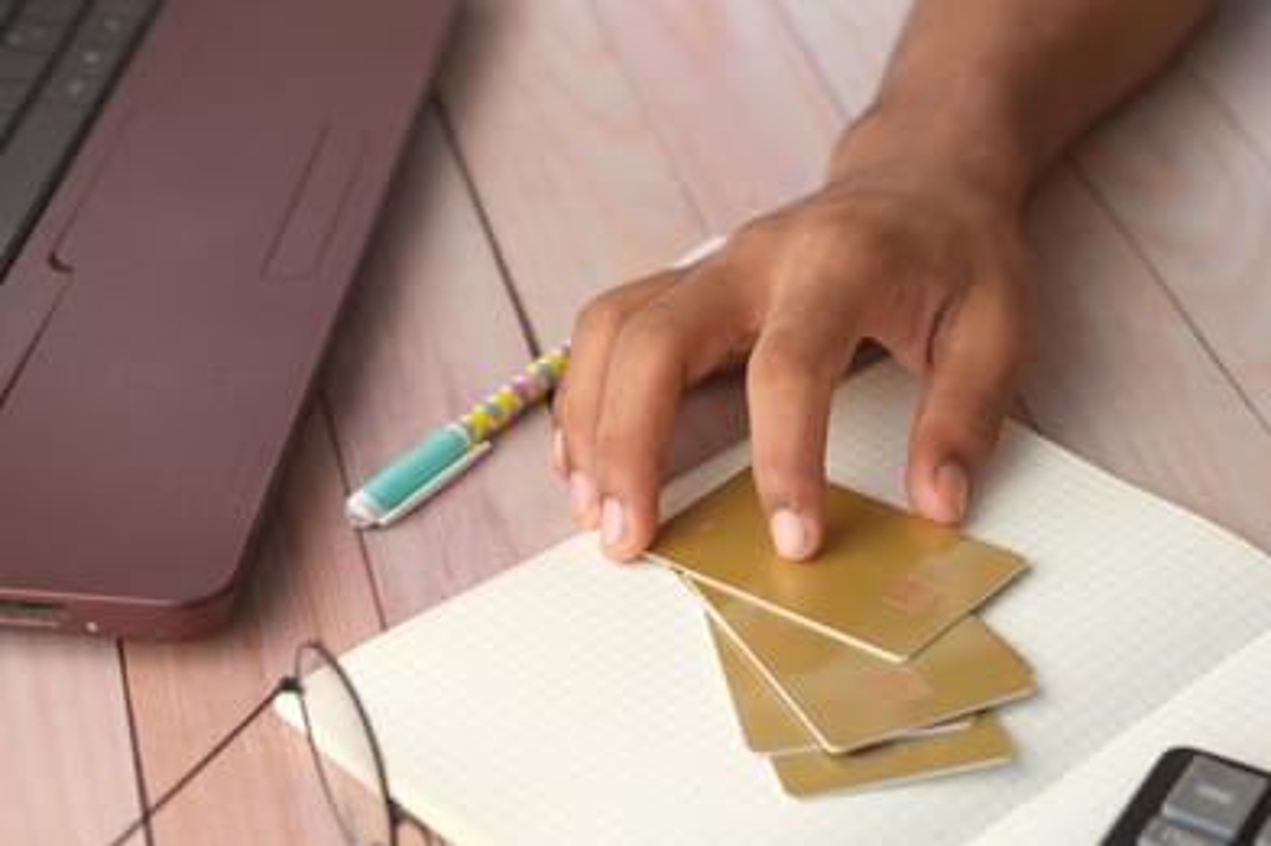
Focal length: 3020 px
Question: Depth-wise, which is further back, the pen at [465, 435] or the grid paper page at [669, 773]?
Answer: the pen

Question: The pen at [465, 435]: how wide?
Answer: roughly 1.2 cm

Question: width of the stack of gold credit card at [851, 640]?
Answer: roughly 10.4 cm

